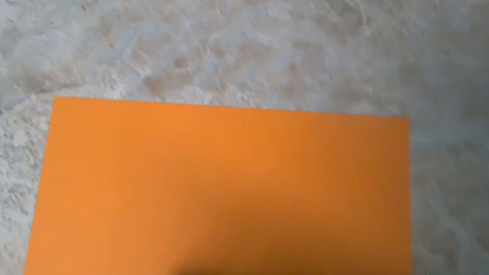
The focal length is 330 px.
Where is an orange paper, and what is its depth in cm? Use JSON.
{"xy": [217, 176], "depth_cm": 10.7}
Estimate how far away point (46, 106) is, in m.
0.116
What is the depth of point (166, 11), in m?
0.120
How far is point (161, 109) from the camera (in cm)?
11.2
